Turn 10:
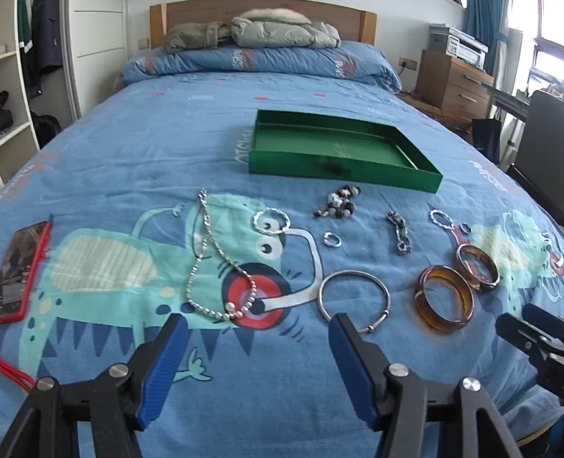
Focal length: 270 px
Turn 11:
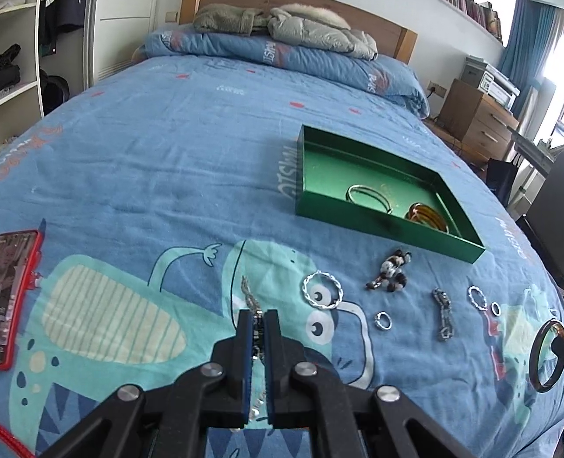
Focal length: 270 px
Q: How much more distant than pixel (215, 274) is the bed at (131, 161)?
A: The bed at (131, 161) sits 9.2 cm further back.
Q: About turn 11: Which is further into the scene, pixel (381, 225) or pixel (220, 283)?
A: Pixel (381, 225) sits farther back.
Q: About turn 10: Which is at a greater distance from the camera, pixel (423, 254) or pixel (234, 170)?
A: Pixel (234, 170), by depth.
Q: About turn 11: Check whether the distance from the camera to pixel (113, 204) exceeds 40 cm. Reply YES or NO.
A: NO
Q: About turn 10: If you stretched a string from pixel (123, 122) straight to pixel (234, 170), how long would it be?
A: Roughly 43.4 cm in a straight line.
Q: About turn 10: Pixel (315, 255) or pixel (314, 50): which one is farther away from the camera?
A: Pixel (314, 50) is further.
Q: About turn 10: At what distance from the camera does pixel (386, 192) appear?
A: Around 36.2 cm.
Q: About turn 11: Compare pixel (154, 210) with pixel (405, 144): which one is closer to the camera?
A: It looks like pixel (154, 210) is nearer.
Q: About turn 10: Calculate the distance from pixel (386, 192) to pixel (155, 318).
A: Best guess: 32.9 cm.
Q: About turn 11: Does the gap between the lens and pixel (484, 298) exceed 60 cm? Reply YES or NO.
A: NO
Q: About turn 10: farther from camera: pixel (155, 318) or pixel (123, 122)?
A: Pixel (123, 122) sits farther back.
